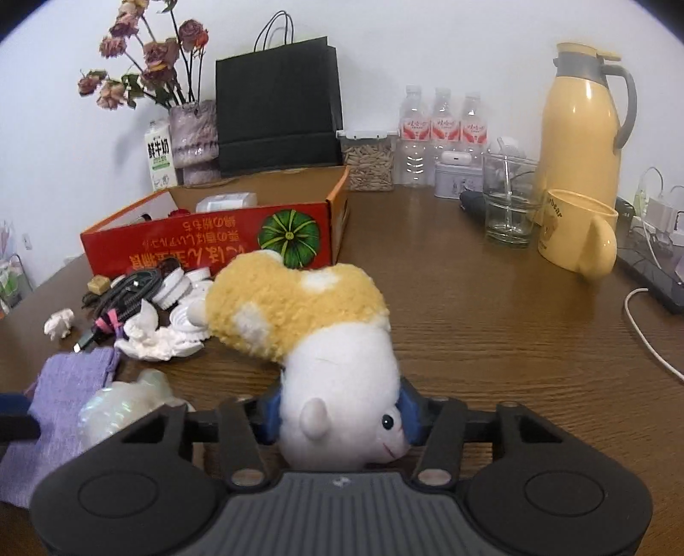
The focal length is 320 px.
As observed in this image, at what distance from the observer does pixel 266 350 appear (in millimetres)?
148

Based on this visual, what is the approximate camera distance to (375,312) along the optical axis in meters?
0.146

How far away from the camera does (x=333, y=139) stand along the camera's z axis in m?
0.544

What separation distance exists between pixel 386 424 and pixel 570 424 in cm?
12.4

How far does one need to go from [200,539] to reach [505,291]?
0.291 meters

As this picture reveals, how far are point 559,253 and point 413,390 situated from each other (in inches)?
11.72

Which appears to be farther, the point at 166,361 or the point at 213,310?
the point at 166,361

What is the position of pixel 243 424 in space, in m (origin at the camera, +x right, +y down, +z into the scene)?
(-0.027, 0.031, 0.079)

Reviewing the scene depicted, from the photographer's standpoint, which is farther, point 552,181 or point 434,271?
point 552,181

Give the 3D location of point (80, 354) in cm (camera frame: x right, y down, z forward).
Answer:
(-22.7, 3.9, 20.3)

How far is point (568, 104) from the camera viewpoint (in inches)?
11.36

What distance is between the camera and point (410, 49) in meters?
0.496

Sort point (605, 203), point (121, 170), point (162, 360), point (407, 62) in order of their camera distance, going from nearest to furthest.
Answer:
point (162, 360)
point (605, 203)
point (407, 62)
point (121, 170)

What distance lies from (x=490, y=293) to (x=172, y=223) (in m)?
0.314

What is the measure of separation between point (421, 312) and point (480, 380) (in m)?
0.080

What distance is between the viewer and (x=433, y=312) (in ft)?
0.800

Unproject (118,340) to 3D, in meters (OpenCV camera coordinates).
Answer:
(-0.175, 0.024, 0.202)

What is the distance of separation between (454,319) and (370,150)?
44.6 centimetres

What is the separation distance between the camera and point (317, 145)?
1.821 ft

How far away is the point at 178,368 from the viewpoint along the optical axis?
7.86 inches

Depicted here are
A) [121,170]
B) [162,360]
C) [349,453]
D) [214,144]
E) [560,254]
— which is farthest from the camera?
[121,170]

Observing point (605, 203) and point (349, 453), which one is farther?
point (605, 203)

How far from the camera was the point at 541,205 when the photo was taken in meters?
0.318
